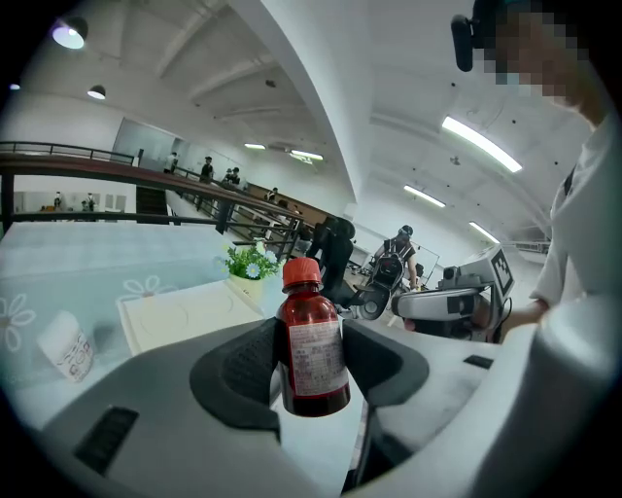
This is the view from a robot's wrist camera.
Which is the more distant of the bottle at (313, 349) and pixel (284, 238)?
Pixel (284, 238)
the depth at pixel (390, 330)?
0.2 feet
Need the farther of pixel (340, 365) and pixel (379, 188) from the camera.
Pixel (379, 188)
